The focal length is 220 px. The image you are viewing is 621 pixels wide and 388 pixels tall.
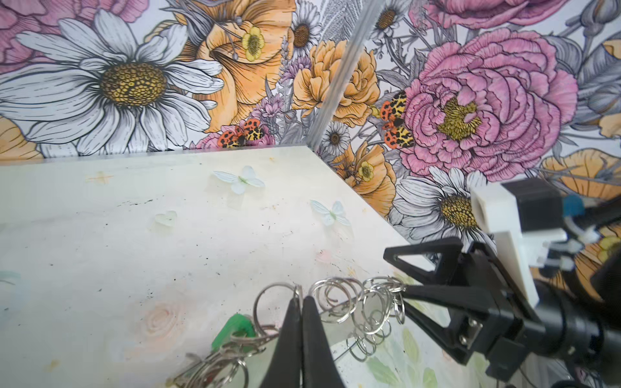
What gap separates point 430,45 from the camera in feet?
1.863

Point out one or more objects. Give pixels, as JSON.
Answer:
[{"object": "green-headed key", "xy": [234, 330]}]

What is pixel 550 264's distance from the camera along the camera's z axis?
177 mm

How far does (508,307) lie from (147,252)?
0.419m

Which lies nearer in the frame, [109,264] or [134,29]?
[109,264]

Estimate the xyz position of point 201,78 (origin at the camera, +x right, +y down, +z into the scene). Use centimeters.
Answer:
(-22.1, -22.0, 47.4)

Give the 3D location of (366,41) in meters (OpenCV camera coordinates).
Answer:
(0.199, -0.422, 0.680)

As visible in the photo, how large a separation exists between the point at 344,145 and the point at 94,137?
26.38 inches

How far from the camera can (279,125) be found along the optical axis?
720mm

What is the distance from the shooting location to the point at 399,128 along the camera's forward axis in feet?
2.151

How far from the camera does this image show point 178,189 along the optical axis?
430 millimetres

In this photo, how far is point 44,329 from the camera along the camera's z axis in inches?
8.92

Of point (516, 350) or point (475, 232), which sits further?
point (475, 232)

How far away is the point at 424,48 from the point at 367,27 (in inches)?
7.24

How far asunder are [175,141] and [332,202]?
0.424 meters

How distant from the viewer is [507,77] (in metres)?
0.483

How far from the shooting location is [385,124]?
68.2 centimetres

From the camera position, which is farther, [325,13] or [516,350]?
[325,13]
